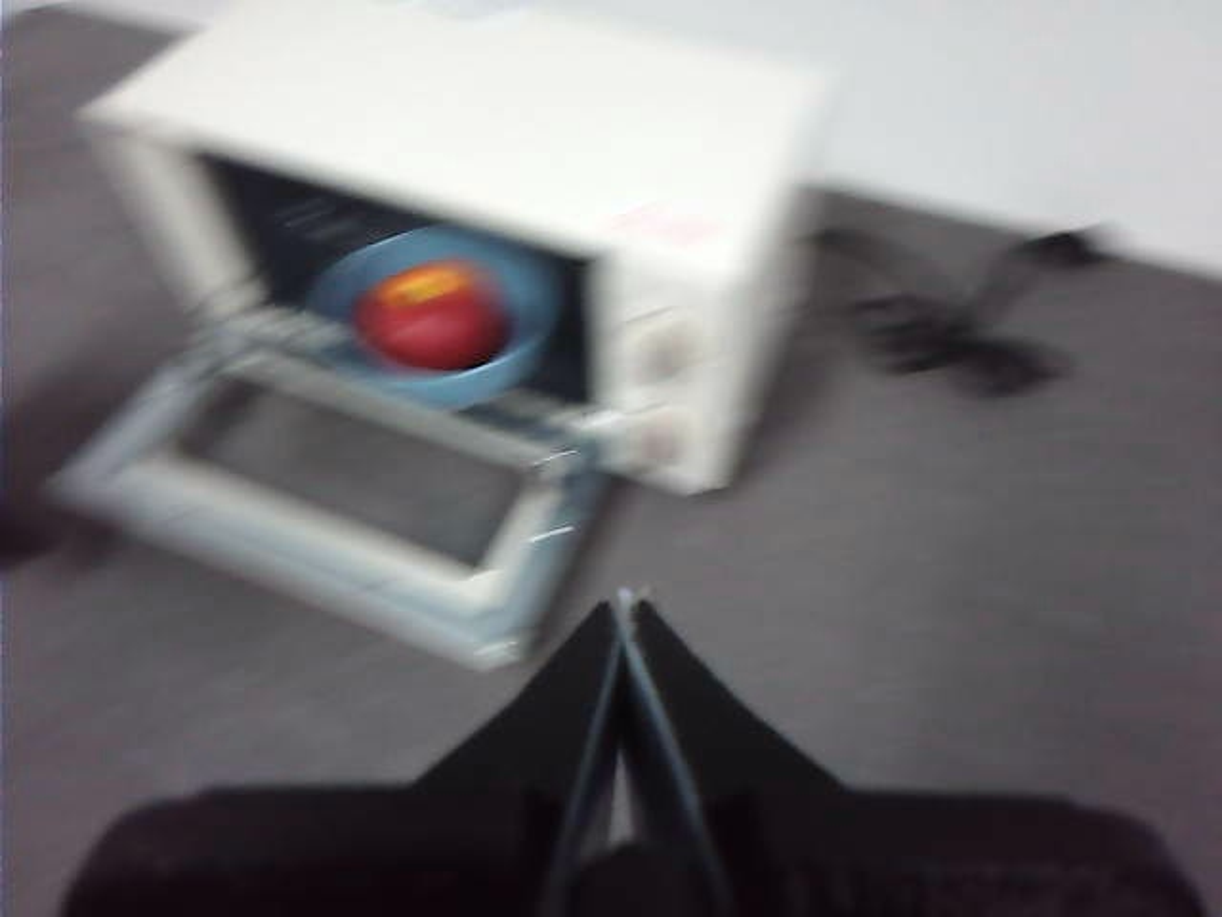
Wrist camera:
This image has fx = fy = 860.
> how far away is the oven from the camera in this shot
A rough figure will do.
Approximately 44 cm
> The apple: how wide? A rough figure will do.
Approximately 8 cm
> What's the depth to the apple? A rough figure will do.
Approximately 45 cm
> distance the apple at (430, 316) and the oven at (571, 174)
A rough figure will do.
Approximately 10 cm
